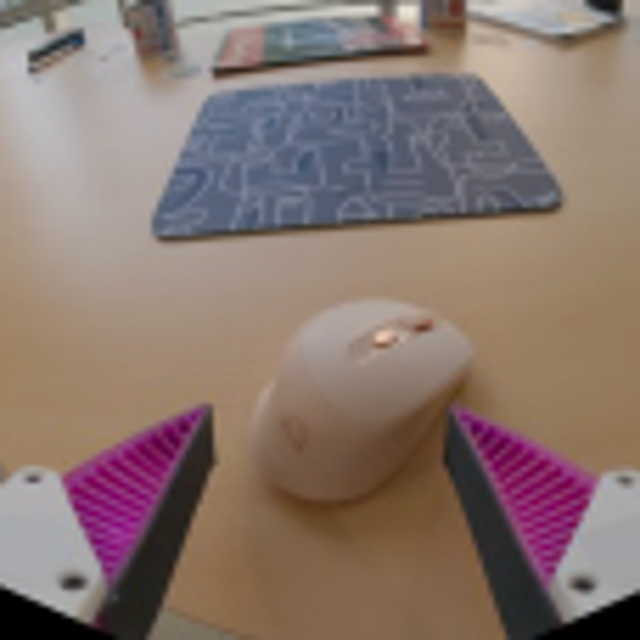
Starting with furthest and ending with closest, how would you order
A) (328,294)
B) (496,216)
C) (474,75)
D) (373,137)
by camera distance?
1. (474,75)
2. (373,137)
3. (496,216)
4. (328,294)

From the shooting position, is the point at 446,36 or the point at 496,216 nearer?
the point at 496,216

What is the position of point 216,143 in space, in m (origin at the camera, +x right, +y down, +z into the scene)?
(-0.094, -0.156, 0.412)

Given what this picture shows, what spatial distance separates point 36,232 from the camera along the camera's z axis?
355 mm

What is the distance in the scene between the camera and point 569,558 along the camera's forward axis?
7.5 centimetres

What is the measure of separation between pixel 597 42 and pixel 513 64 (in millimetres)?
223

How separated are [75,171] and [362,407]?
14.99 inches

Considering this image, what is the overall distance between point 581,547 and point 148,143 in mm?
472

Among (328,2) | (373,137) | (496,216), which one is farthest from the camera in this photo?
(328,2)

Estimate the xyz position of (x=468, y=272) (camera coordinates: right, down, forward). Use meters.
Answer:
(0.089, -0.027, 0.285)

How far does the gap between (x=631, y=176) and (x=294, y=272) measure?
0.932ft

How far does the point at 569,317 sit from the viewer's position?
0.830ft

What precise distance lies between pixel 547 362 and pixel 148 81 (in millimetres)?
580

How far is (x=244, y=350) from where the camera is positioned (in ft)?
0.861

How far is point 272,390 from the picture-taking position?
0.208 m

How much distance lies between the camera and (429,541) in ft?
0.613

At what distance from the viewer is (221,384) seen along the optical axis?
0.817ft

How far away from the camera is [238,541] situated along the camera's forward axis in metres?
0.194

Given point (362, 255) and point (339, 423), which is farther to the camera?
point (362, 255)

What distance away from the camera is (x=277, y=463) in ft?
0.654

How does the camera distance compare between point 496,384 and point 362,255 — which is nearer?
point 496,384

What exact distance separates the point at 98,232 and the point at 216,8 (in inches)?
74.79

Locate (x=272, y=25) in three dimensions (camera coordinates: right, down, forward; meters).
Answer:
(-0.077, -0.454, 0.664)
